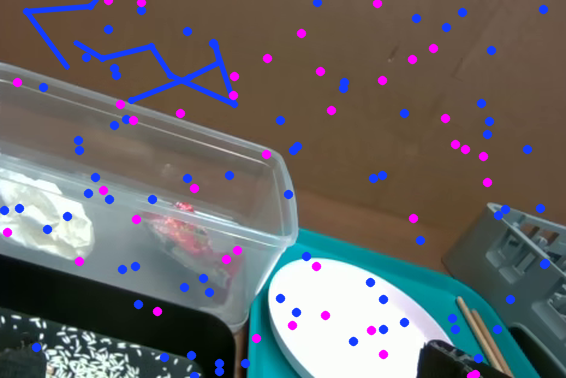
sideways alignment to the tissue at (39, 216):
left 5.3 inches
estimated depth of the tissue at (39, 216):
10.7 inches
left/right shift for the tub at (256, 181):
right 1.0 inches
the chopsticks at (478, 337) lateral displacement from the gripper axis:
right 10.7 inches
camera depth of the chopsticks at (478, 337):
16.8 inches
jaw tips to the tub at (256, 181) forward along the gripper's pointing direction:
13.3 inches
